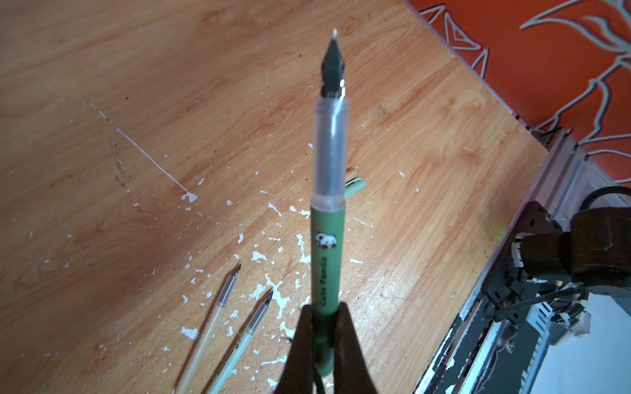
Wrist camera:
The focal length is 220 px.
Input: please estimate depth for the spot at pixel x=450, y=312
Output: 30.6 cm
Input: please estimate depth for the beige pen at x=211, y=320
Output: 23.4 cm
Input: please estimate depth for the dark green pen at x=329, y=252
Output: 7.4 cm
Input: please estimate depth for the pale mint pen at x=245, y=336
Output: 23.7 cm
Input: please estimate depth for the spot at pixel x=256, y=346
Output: 24.5 cm
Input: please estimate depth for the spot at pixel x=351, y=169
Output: 33.3 cm
